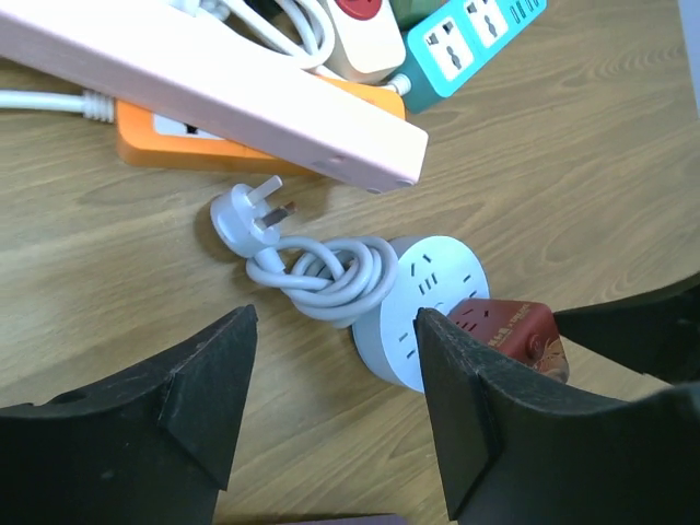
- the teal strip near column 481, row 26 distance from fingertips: 26 centimetres
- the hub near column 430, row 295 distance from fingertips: 13 centimetres
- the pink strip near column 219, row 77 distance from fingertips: 10 centimetres
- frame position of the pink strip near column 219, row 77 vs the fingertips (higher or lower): higher
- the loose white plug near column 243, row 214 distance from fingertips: 9 centimetres
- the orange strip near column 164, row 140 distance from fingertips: 12 centimetres
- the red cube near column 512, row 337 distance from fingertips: 12 centimetres
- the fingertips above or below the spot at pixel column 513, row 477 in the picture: above
